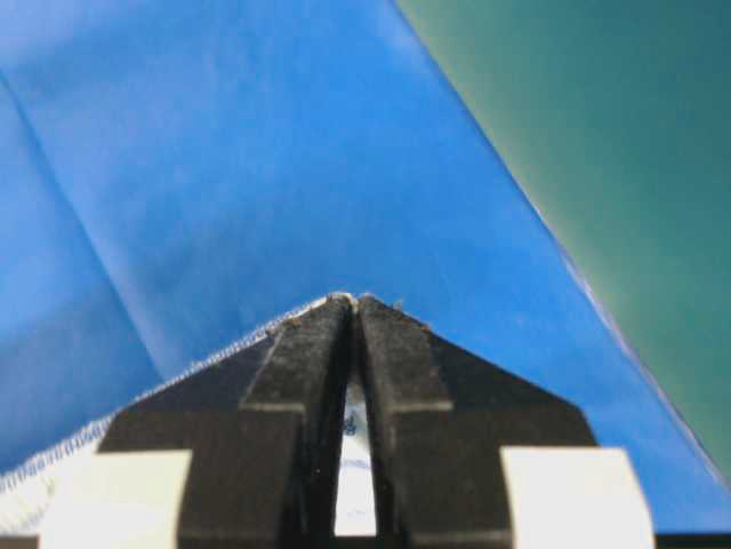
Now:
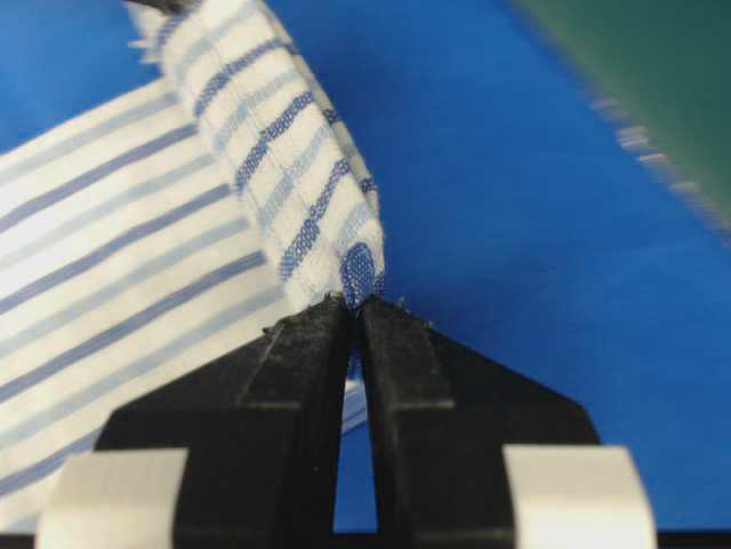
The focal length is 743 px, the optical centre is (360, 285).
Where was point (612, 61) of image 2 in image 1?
[580, 236]
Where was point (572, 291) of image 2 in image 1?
hidden
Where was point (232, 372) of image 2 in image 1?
on the gripper
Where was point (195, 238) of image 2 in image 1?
hidden
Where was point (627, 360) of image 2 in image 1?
hidden
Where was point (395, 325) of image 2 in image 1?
on the gripper
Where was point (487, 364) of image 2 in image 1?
on the gripper
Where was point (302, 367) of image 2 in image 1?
on the gripper
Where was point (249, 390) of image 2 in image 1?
on the gripper
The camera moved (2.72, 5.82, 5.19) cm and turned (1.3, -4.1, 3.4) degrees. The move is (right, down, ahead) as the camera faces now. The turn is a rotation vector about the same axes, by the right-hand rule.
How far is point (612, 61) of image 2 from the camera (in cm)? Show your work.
In image 1: (580, 236)
Lens distortion: small
Corrected for the turn = (580, 236) rotated by (-1.3, 4.1, -3.4) degrees = (636, 237)
Shift in y = 237 − 61 = 176 px
Pixels from centre = 237 − 285 = -48 px
Depth = (focal length × move down − pixels from centre × move ahead) / shift = (743 × 5.82 − (-48) × 5.19) / 176 = (4324.26 − (-249.12)) / 176 = 4573.38 / 176 = 26.0 cm
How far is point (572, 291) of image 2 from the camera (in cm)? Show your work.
In image 1: hidden, so can't triangulate
Depth by eye ≈ 22.7 cm
